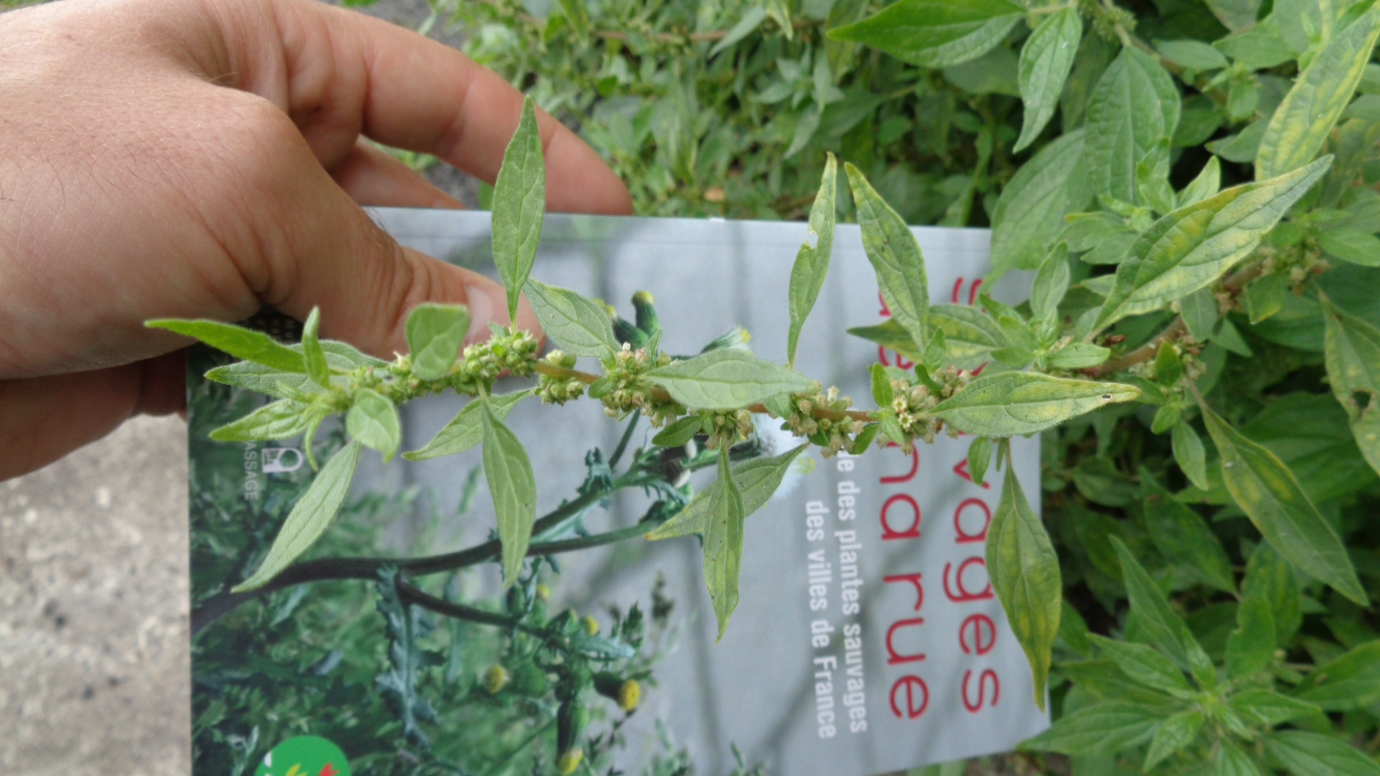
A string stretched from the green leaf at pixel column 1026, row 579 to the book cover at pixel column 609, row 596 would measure nine centimetres.
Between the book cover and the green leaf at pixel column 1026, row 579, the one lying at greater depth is the book cover.
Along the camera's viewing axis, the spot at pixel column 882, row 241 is seventeen centimetres out.
